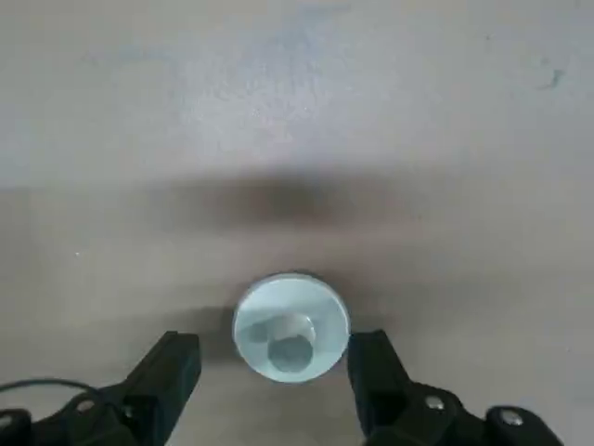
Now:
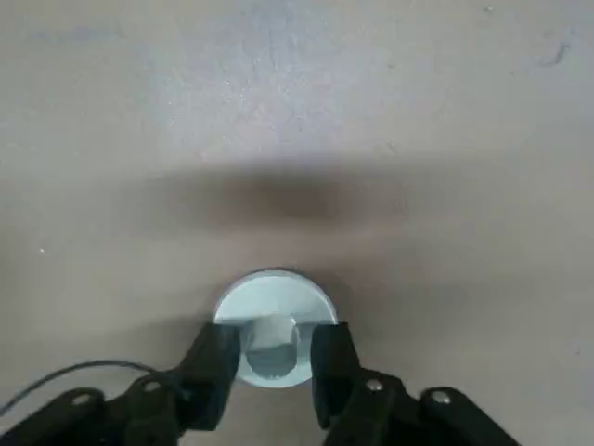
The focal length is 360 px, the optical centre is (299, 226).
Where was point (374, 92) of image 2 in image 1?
[381, 109]
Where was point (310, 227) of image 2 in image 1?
[322, 229]
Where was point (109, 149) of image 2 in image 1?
[142, 157]
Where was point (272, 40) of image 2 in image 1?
[291, 63]
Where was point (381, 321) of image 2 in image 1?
[386, 318]
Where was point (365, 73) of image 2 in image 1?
[373, 93]
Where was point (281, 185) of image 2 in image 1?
[297, 191]
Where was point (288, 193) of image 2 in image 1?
[302, 199]
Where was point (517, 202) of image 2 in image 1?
[511, 209]
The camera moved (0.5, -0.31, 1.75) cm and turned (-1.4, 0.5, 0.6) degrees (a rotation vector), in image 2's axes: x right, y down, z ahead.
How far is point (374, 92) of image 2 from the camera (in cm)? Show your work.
Same point in image 1: (381, 109)
Lens distortion: small
Without the rotation = (381, 109) rotated by (1.4, -0.5, -0.6) degrees = (377, 99)
Parallax in y = 99 - 92 = 7 px, too small to triangulate
Depth ~ 15.8 cm
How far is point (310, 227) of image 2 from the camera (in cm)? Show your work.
Same point in image 1: (322, 229)
Lens distortion: small
Without the rotation = (322, 229) rotated by (1.4, -0.5, -0.6) degrees = (319, 220)
Parallax in x = 319 - 310 = 9 px, too small to triangulate
Depth ~ 17.0 cm
